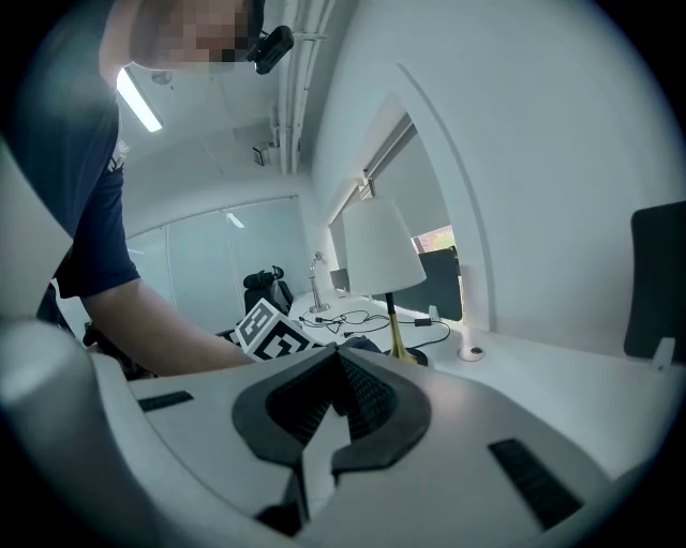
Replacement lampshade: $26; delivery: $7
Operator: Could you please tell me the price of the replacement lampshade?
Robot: $26
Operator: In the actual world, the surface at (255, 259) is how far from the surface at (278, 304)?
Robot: 3.3 ft
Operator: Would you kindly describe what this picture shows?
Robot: A wide-angle view past a gripper shows a person in a dark short-sleeved shirt beside a white desk with a white-shaded lamp, tangled black cables and a black-and-white patterned marker.
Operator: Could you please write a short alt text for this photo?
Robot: A fisheye view over a gripper shows a person reaching across a white desk in a bright office.
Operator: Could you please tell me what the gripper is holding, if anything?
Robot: Nothing that I can see
